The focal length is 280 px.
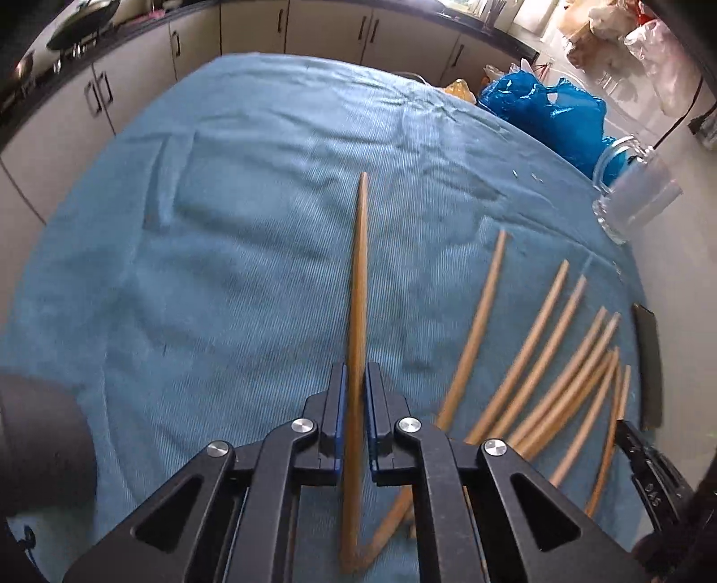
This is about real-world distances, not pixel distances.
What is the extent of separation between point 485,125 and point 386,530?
1.302 feet

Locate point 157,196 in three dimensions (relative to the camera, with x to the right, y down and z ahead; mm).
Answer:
(-135, -71, 142)

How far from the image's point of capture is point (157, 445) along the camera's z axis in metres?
0.09

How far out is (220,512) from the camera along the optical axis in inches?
1.80

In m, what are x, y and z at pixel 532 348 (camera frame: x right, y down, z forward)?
(0.116, 0.032, 0.153)

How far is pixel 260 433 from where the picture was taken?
0.11 metres

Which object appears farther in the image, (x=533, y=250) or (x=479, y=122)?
(x=479, y=122)

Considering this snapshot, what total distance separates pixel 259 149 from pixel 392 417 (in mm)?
193

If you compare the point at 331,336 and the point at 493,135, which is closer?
the point at 331,336

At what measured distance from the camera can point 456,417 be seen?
12.9 cm

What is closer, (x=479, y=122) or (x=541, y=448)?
(x=541, y=448)

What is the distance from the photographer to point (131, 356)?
0.345 ft

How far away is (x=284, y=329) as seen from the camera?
0.425ft

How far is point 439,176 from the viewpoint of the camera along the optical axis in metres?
0.20

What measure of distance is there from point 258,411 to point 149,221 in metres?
0.14

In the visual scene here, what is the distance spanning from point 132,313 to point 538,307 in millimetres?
261

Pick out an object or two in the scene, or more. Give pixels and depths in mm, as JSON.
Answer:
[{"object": "blue plastic bag", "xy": [542, 108], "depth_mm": 375}]

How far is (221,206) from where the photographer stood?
149 mm
